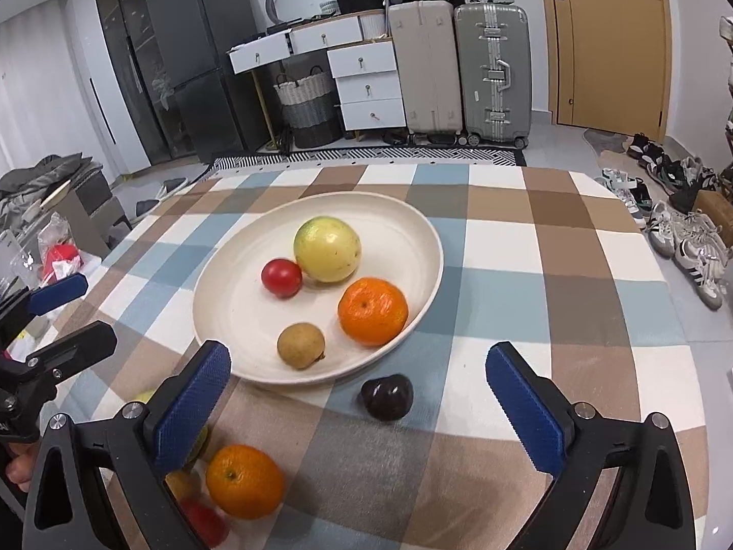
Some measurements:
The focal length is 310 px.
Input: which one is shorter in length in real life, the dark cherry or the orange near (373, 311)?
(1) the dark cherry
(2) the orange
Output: 1
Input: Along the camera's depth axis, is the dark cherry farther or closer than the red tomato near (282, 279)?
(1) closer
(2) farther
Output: 1
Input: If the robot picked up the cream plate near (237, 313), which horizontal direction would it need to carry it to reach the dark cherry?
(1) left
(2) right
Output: 2
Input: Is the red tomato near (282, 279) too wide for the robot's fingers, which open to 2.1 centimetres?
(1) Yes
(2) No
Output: 1
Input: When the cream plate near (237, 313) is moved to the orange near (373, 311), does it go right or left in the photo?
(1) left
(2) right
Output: 2
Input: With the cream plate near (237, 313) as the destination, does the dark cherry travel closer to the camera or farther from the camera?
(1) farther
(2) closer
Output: 1
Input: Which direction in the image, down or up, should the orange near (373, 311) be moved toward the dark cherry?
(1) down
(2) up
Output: 1
